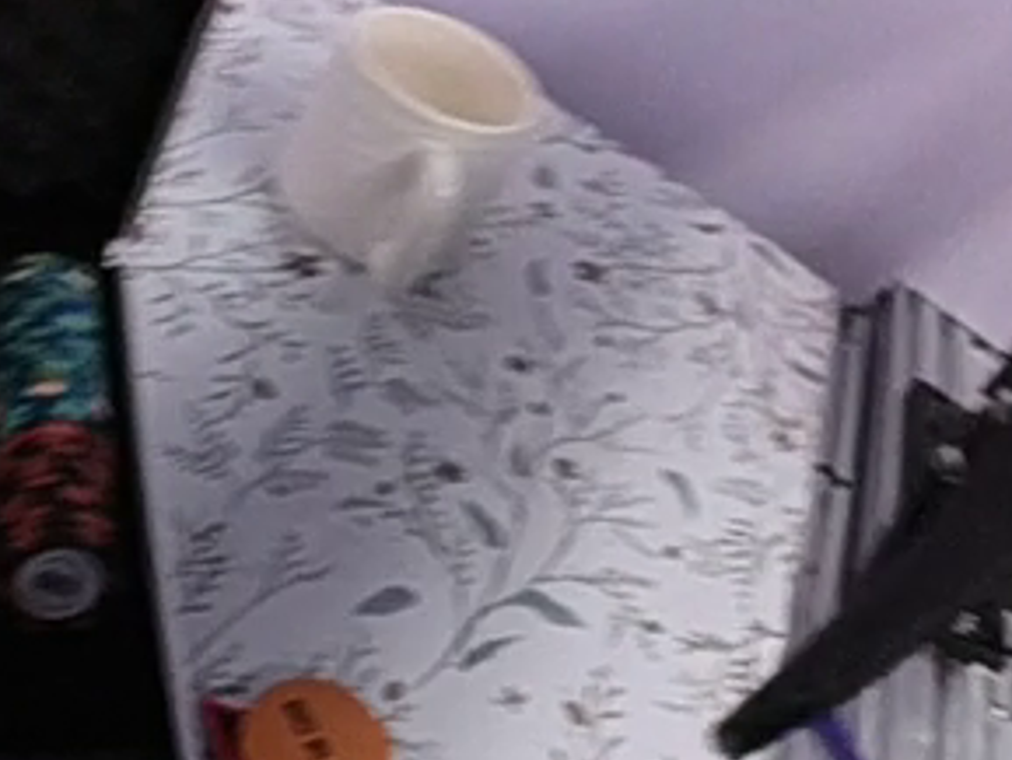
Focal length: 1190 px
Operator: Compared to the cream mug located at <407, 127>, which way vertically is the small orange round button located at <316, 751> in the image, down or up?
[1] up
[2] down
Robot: 2
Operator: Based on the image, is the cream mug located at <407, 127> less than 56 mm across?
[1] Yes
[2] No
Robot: 2
